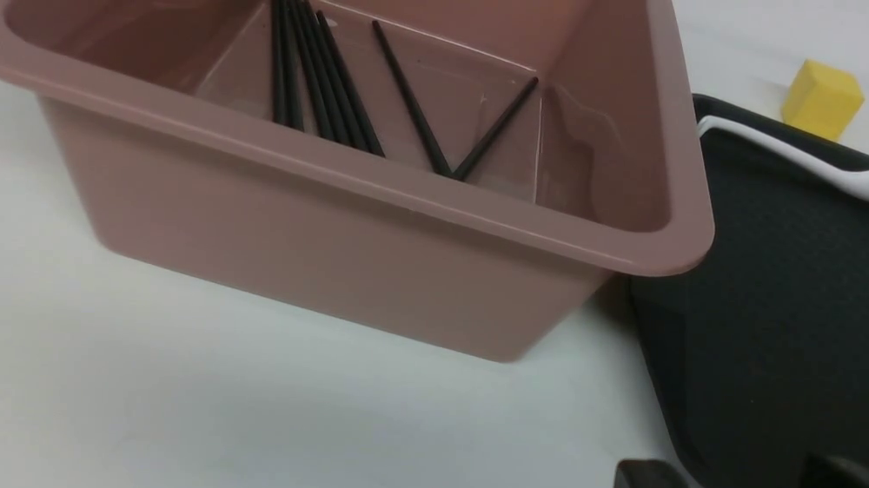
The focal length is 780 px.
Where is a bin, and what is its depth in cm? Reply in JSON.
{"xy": [323, 234], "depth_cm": 22.7}
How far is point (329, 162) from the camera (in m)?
0.197
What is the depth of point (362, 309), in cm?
25.8
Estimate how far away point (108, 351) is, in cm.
23.2
